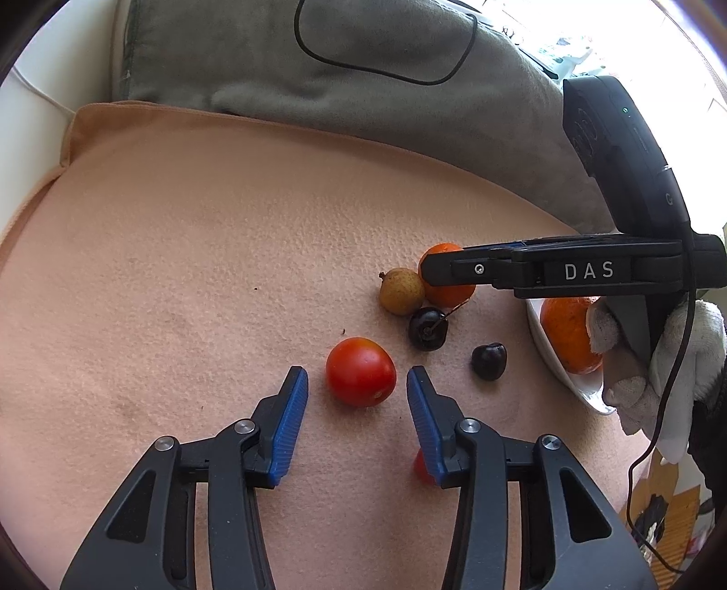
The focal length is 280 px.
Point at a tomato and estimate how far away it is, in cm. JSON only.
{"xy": [361, 371], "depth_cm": 11.2}
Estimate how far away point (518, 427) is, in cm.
14.6
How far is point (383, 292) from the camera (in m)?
0.156
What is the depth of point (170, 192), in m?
0.153
